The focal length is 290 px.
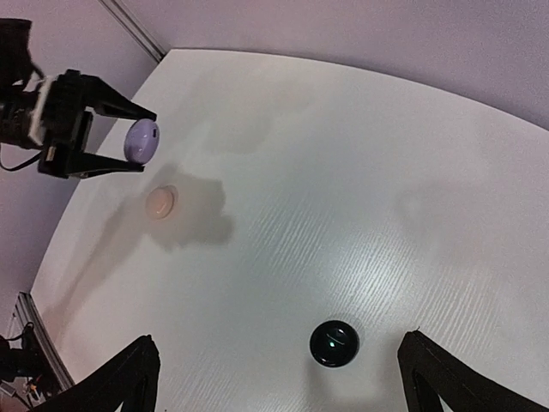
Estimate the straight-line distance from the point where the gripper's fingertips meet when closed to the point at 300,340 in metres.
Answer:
0.22

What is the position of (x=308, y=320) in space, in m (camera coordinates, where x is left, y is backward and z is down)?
(-0.035, -0.296, 0.124)

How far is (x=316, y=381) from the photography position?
268mm

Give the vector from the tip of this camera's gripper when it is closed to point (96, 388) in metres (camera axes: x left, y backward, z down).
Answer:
(0.048, 0.037, -0.005)

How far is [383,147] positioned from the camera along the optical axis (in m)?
0.34

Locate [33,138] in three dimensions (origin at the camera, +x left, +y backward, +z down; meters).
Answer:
(0.229, -0.206, -0.063)

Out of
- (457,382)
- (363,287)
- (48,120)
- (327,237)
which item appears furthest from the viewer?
(327,237)

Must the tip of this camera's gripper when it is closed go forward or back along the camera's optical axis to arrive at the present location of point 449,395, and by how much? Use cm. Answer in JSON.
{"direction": "back", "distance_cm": 3.4}

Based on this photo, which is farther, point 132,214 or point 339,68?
point 132,214

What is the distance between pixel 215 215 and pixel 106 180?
296 mm

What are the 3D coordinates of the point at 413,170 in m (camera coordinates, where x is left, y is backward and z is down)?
(-0.159, -0.312, -0.040)

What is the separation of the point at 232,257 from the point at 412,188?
9.03 inches

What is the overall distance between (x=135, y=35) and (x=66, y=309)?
63.9cm

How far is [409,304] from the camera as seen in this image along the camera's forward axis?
0.26 m

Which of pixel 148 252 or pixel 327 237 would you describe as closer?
pixel 327 237

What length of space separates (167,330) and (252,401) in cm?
14.8

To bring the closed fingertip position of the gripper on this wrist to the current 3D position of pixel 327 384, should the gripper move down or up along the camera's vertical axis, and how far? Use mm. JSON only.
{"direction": "down", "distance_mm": 135}

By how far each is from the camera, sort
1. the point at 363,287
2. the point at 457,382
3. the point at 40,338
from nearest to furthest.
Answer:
the point at 457,382 < the point at 363,287 < the point at 40,338

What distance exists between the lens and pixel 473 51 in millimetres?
260

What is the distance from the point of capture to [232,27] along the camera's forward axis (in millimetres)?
453

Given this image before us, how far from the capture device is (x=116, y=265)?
1.404ft

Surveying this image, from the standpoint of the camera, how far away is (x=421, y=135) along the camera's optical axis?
0.32 metres

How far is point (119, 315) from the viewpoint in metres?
0.39

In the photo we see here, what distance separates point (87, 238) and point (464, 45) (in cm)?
67.6

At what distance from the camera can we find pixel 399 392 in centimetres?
23.4

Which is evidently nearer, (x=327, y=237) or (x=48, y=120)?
(x=48, y=120)

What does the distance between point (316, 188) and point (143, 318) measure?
0.994ft
